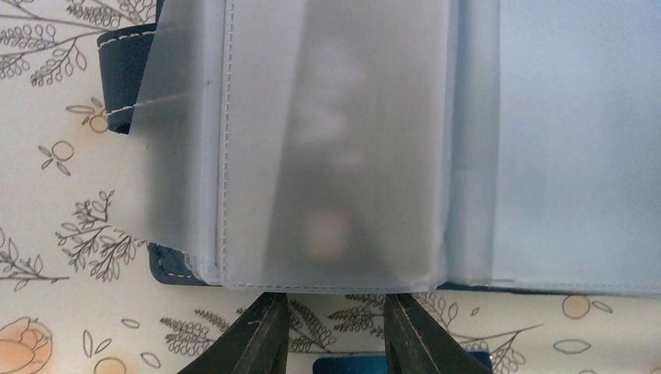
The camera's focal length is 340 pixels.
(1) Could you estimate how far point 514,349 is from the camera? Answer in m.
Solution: 0.101
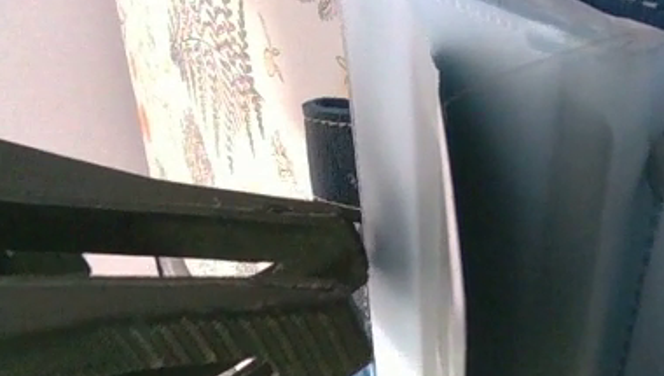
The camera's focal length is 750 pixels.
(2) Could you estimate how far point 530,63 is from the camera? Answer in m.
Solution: 0.078
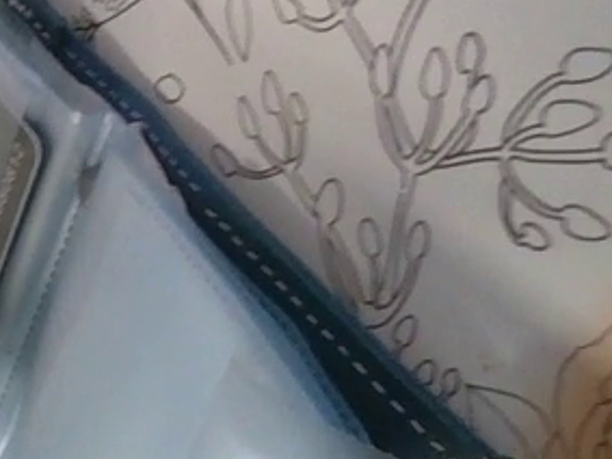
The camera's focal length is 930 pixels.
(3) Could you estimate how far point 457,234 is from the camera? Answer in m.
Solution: 0.108
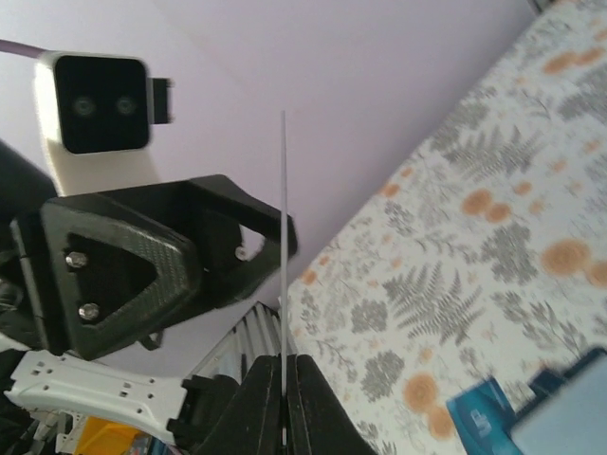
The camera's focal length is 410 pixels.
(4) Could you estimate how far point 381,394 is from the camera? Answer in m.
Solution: 0.462
